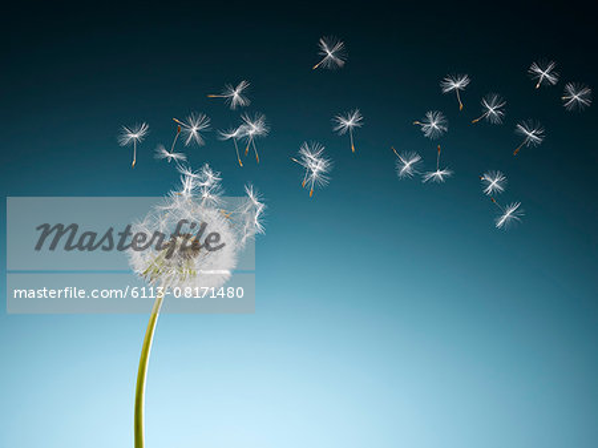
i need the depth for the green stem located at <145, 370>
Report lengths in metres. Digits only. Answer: 0.259
